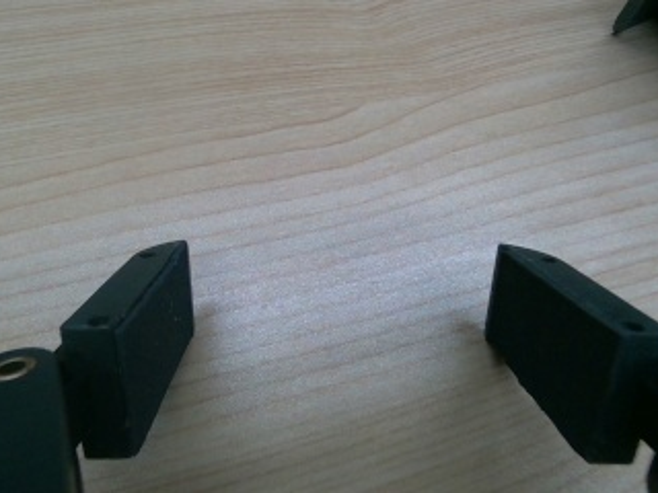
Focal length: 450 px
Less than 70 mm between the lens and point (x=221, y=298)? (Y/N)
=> N.
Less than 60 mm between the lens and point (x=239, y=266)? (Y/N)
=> N.
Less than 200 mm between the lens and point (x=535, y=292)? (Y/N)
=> Y.
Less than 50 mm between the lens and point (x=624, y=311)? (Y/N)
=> N.
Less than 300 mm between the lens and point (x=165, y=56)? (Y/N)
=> Y.
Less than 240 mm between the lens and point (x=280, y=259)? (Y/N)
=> Y.
